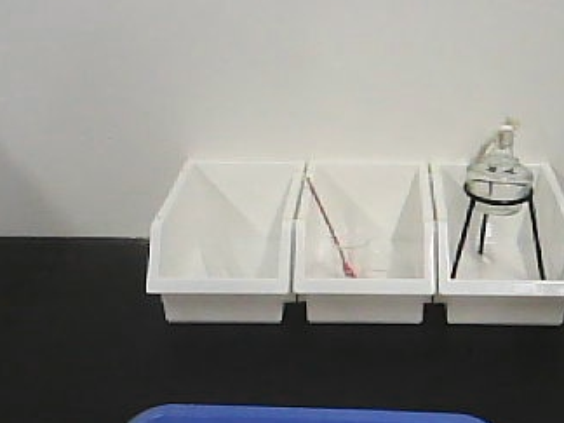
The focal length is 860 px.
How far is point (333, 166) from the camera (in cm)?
110.1
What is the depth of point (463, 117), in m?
1.078
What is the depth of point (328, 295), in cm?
93.7
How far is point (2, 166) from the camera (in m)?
1.127
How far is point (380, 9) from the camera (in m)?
1.025
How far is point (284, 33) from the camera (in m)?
1.039
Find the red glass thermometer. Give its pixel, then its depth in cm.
(349, 268), 103.9 cm
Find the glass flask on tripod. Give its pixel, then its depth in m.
(500, 181), 1.005 m
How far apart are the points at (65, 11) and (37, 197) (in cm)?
25.5
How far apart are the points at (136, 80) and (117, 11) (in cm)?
8.6
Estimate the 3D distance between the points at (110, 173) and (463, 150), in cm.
45.9
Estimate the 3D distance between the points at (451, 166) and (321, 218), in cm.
18.1
